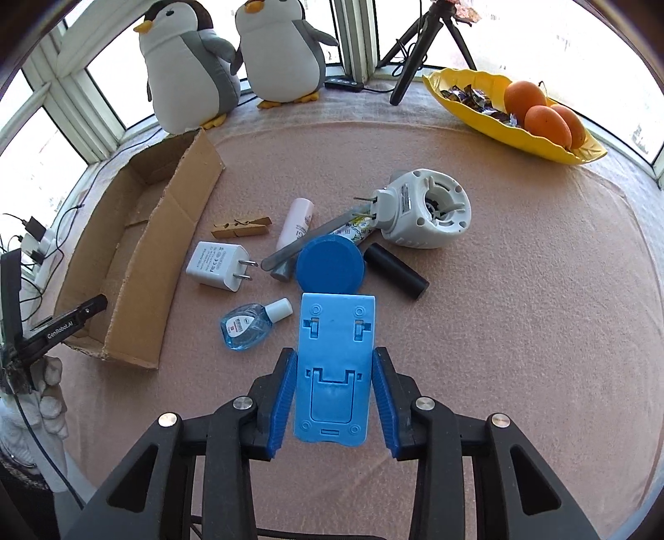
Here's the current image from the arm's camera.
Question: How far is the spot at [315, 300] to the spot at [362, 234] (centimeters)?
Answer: 9.5 centimeters

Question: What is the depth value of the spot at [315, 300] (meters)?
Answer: 0.124 meters

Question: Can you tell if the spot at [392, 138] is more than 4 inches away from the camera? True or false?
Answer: true

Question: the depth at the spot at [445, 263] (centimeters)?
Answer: 18.9 centimeters

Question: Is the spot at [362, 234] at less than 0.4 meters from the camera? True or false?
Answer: true

